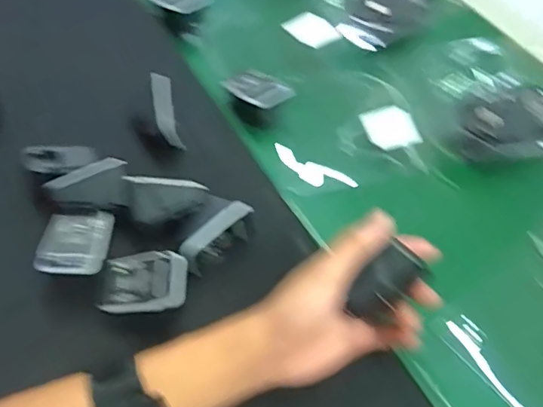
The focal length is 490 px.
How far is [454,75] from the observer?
0.549 meters

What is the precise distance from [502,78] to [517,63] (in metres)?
0.027

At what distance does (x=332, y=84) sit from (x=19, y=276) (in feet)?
1.269

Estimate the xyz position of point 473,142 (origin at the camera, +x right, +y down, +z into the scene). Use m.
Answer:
(0.210, -0.064, 0.528)

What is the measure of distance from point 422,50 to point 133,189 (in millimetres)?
354

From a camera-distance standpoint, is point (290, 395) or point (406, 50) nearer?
point (290, 395)

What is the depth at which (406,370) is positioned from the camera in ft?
1.272

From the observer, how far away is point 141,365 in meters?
0.338

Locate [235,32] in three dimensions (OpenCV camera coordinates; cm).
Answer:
(-4.4, -20.6, 58.9)

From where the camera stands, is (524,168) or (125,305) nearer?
(125,305)

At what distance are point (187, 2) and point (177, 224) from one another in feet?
0.946

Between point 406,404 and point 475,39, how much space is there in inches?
15.74

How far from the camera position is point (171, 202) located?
42.8 cm

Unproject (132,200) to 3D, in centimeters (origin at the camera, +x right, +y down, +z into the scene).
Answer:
(-12.3, -0.2, 42.5)

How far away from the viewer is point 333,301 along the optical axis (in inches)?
13.79

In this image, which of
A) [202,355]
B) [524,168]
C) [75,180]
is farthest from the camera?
[524,168]

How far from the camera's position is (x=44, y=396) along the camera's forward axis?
321mm

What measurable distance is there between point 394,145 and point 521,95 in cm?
15.3

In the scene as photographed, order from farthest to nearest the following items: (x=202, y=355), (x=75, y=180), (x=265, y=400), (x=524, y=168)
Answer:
(x=524, y=168)
(x=75, y=180)
(x=265, y=400)
(x=202, y=355)

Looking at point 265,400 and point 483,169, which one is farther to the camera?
point 483,169

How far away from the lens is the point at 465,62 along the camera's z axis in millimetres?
552

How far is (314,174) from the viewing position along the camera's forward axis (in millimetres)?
530

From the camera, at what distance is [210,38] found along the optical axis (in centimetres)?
58.7
